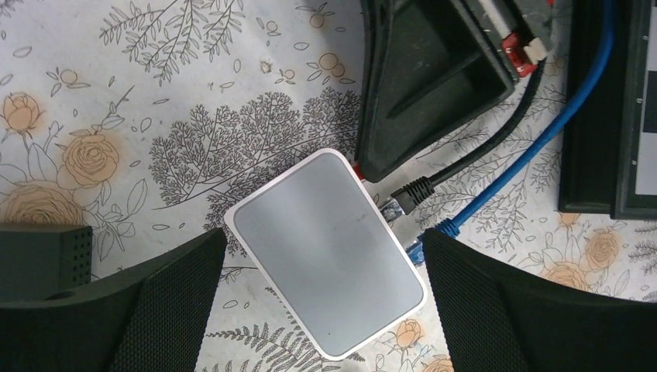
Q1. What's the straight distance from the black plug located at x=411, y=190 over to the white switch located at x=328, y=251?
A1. ~0.058 m

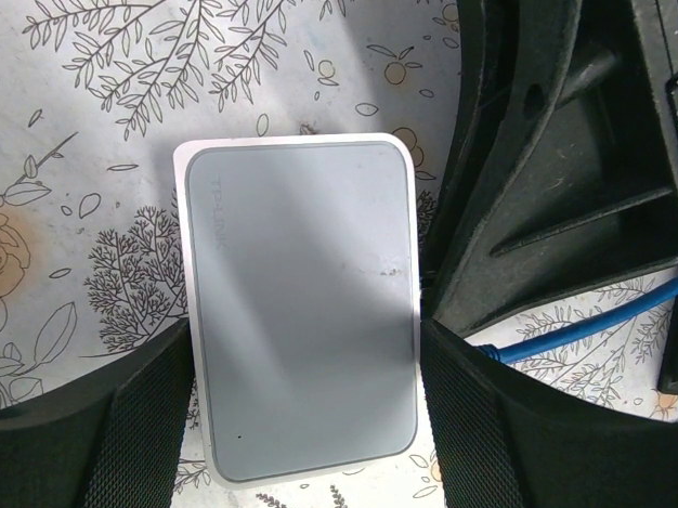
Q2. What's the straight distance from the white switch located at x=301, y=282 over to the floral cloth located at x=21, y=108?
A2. ~0.094 m

